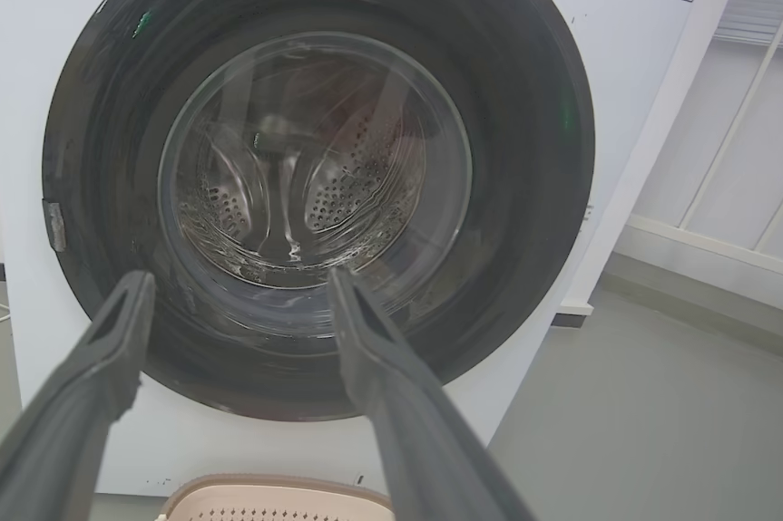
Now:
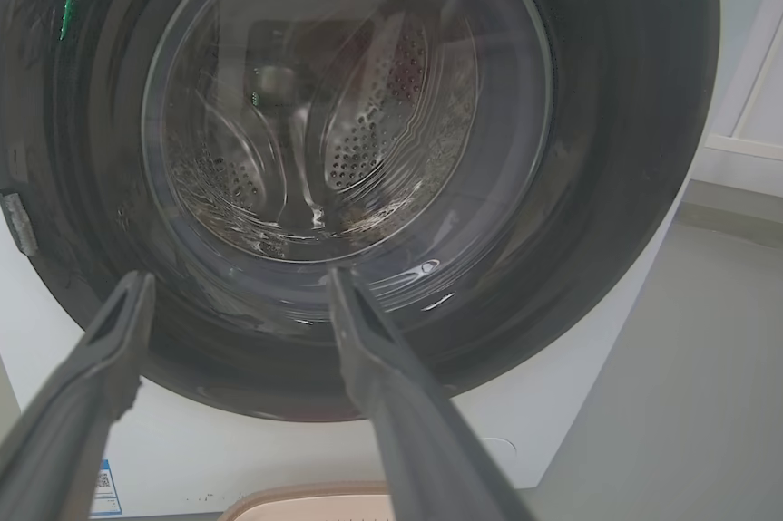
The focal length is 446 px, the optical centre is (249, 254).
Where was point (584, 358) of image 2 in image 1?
[494, 395]
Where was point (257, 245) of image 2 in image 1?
[237, 268]
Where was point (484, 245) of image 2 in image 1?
[414, 290]
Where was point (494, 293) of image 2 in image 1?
[417, 329]
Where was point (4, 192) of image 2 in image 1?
[49, 200]
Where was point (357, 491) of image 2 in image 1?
[296, 485]
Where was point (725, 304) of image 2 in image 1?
[651, 376]
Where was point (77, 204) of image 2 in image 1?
[102, 217]
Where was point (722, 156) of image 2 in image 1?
[673, 245]
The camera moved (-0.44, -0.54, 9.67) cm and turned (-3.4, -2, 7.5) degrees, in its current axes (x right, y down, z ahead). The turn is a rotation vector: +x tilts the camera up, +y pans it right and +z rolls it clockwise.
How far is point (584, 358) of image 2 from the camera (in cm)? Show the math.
In image 1: (494, 395)
Lens distortion: too large to triangulate
Depth by eye ≈ 45.5 cm
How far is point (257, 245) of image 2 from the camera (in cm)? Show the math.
In image 1: (237, 268)
Lens distortion: small
Without the rotation = (237, 268) rotated by (3.4, 2, -7.5) degrees = (253, 242)
Disparity in x = 253 − 257 = -4 px, too small to triangulate
Depth by eye ≈ 42.1 cm
